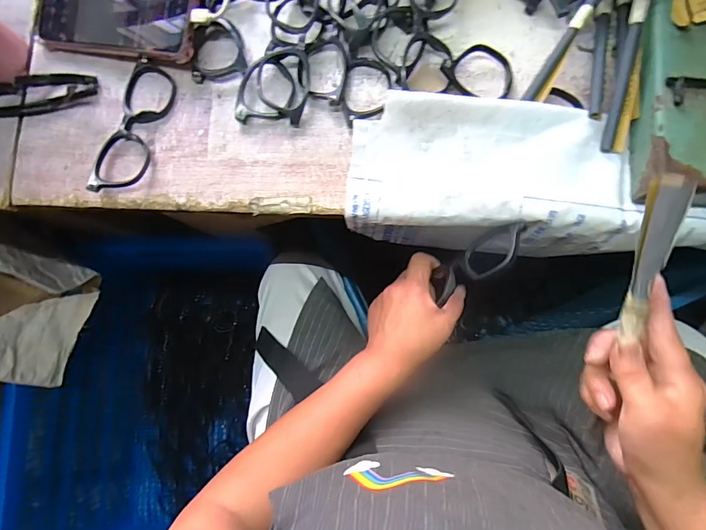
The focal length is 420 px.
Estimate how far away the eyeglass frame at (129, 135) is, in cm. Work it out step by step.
Edge pixels: (149, 60), (94, 192)
Physical size ≈ 13.1 cm
Apparent size = √((149 − 94)² + (192 − 60)²) = 143 px
Depth = focal length × physical size / apparent size = 420 × 13.1 / 143 = 38.5 cm
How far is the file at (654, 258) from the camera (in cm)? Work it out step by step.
Edge pixels: (682, 175), (622, 341)
Physical size ≈ 11.4 cm
Apparent size = √((682 − 622)² + (341 − 175)²) = 177 px
Depth = focal length × physical size / apparent size = 420 × 11.4 / 177 = 27.1 cm
